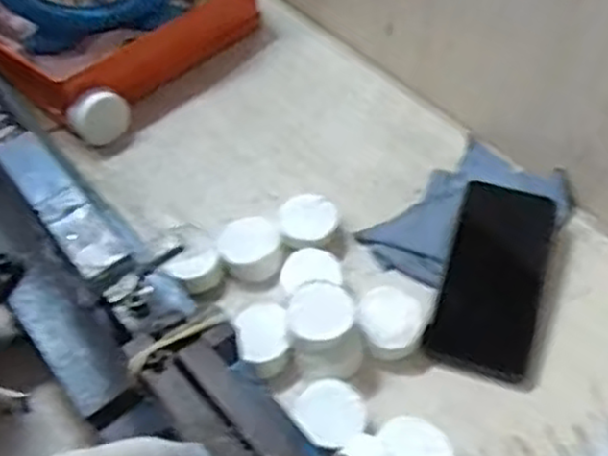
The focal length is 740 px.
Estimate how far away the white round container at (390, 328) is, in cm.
54.0
